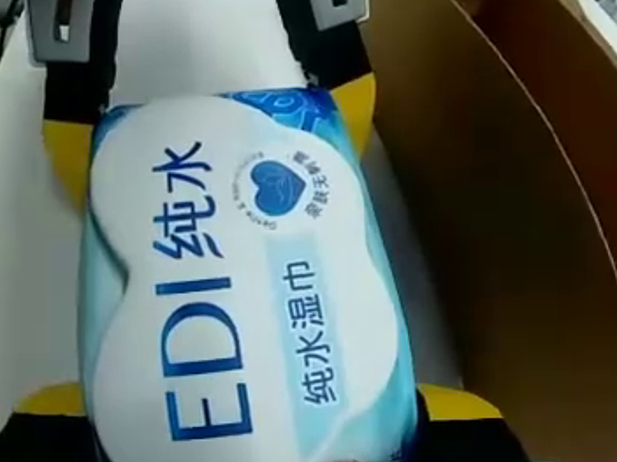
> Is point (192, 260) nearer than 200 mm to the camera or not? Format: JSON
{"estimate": true}
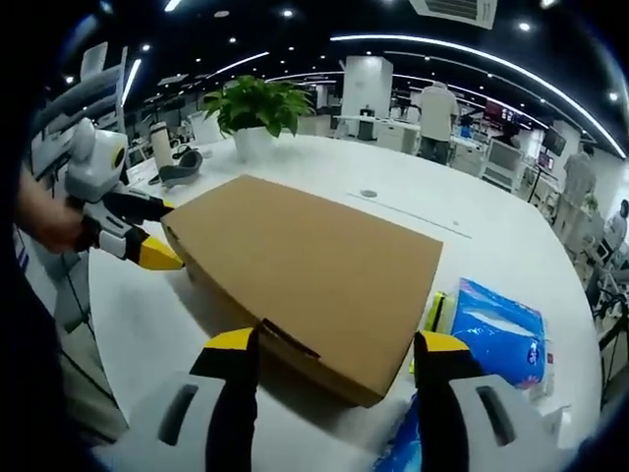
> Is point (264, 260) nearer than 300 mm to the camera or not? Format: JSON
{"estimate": true}
